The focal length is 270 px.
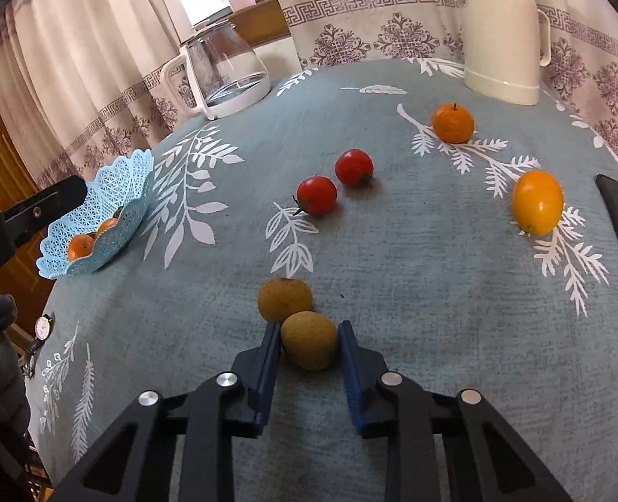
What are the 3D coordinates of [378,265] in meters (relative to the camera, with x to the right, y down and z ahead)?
(0.039, 0.008, 0.145)

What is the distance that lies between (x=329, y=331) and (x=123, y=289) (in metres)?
0.202

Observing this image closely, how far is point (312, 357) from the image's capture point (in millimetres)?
106

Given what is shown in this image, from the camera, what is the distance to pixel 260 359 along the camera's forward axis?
0.090 meters

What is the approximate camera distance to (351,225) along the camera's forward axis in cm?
17.0

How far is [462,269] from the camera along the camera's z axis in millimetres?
126

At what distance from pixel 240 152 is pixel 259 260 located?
180mm

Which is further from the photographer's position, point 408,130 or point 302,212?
point 408,130

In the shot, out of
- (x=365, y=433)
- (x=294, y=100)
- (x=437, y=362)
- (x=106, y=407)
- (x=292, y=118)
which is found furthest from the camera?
(x=294, y=100)

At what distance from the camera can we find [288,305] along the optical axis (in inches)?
4.98

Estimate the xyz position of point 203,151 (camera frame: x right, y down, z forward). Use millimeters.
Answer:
(-151, -143, 339)

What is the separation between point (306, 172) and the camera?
8.84 inches

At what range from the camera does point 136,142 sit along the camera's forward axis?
733mm

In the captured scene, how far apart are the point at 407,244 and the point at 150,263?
0.213 metres

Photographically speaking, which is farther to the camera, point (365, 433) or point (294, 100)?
point (294, 100)

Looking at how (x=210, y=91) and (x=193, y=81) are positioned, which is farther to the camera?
(x=210, y=91)

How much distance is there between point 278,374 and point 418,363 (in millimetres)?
66

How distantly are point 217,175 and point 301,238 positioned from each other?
158 millimetres

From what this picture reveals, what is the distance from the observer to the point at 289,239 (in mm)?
177

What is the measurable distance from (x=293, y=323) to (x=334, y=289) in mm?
38

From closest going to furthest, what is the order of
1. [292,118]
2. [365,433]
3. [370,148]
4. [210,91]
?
[365,433] → [370,148] → [292,118] → [210,91]

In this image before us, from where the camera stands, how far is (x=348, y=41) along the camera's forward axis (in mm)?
450

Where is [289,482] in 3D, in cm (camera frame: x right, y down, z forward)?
(-0.8, 9.8, 8.0)
